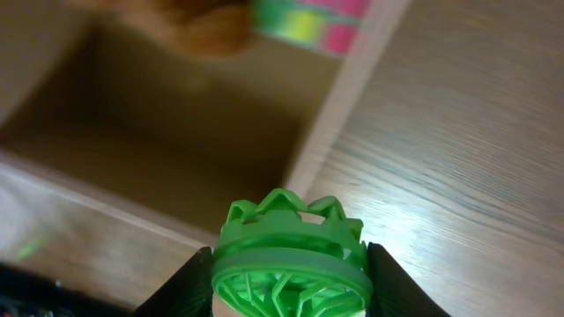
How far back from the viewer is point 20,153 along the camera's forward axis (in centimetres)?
19.0

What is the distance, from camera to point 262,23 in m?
0.16

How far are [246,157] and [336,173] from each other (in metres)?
0.08

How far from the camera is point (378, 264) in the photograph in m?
0.07

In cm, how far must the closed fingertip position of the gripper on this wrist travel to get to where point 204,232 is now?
10.4

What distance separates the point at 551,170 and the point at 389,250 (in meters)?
0.15

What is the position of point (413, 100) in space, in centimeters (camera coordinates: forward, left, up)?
(22.1, -10.4, 4.4)

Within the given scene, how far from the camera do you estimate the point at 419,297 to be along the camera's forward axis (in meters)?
0.06

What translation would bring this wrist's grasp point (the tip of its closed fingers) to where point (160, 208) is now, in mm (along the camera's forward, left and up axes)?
(98, 80, 0)

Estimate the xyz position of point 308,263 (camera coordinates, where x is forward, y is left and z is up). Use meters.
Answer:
(0.070, -0.007, -0.026)

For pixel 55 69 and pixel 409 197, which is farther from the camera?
pixel 409 197

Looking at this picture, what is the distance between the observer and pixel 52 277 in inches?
15.02

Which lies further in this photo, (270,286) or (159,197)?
(159,197)

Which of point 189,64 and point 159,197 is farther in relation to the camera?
point 189,64

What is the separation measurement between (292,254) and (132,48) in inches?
9.08

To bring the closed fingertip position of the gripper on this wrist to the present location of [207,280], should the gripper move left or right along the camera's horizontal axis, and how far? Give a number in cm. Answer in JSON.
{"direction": "left", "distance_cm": 1.8}

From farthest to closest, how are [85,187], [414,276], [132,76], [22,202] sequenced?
[22,202] > [414,276] > [132,76] > [85,187]

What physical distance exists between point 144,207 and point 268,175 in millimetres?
112

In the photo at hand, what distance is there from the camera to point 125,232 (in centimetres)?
32.5

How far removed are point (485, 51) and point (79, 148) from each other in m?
0.31

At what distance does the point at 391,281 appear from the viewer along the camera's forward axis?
0.07 meters

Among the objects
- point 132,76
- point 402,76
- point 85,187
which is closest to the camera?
point 85,187

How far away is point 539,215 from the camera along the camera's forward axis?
0.25 m

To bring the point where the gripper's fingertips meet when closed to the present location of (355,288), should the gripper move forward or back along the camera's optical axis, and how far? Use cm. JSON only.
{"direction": "back", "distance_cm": 2.5}

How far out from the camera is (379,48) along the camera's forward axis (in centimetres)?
20.9

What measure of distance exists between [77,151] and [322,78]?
0.20 metres

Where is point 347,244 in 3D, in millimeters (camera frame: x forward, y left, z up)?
(76, -18, -23)
